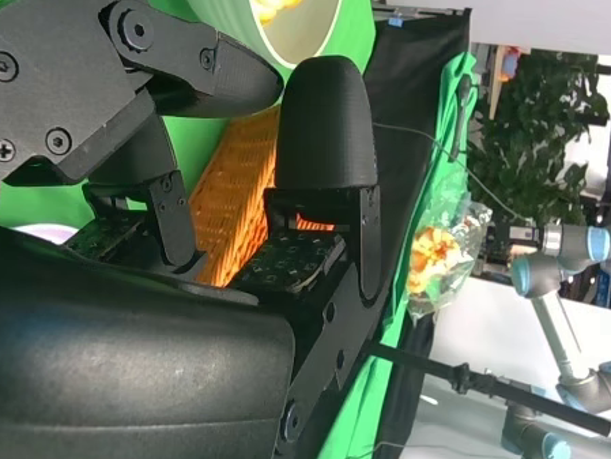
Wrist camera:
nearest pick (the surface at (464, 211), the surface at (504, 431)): The surface at (464, 211)
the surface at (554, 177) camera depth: 390.6 cm
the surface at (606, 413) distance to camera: 152.0 cm
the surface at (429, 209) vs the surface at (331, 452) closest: The surface at (331, 452)
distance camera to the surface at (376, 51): 118.5 cm
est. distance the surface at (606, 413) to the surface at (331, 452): 103.9 cm
